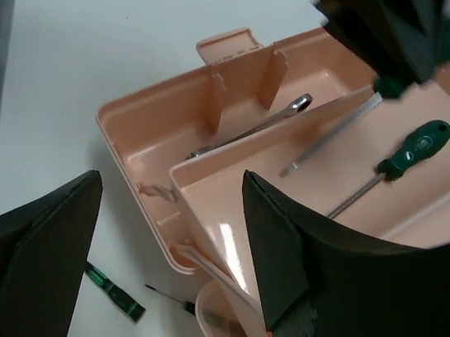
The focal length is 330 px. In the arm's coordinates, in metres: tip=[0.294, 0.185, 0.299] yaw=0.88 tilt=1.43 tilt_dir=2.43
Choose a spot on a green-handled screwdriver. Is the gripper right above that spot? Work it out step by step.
Green-handled screwdriver: pixel (423, 142)
Where the gripper would land: (152, 276)
Gap right in the image ~ 0.263 m
Gap up in the image ~ 0.107 m
Image right, in the arm's axes = (cos(yaw), sin(yaw)) = (cos(0.88), sin(0.88)) = (0.637, 0.771)
Image up, in the arm's axes = (-sin(yaw), cos(yaw)) = (-0.771, 0.637)
Move = gap right * image right + gap up * image up = 0.263 * (0.637, 0.771) + 0.107 * (-0.771, 0.637) = (0.085, 0.271) m
Target = tip + move = (0.294, 0.185) + (0.085, 0.271) = (0.379, 0.456) m
Distance to move = sqrt(0.085**2 + 0.271**2) = 0.284 m
Lined up (within 0.02 m)? 0.284 >= 0.02, so no
